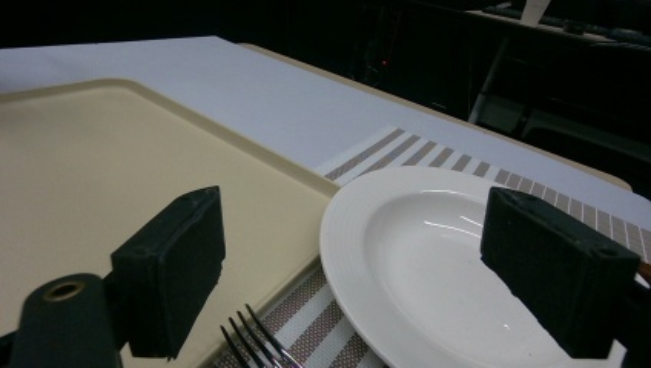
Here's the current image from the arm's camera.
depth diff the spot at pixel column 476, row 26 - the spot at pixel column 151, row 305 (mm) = 1380
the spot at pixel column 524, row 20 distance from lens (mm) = 1409
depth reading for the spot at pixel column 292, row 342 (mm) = 183
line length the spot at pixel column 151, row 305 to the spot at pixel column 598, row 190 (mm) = 476
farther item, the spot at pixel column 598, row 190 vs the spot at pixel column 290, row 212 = spot at pixel column 598, row 190
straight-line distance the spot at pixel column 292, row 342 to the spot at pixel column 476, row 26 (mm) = 1625
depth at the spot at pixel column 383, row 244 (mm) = 237
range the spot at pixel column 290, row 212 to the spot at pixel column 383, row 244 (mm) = 79
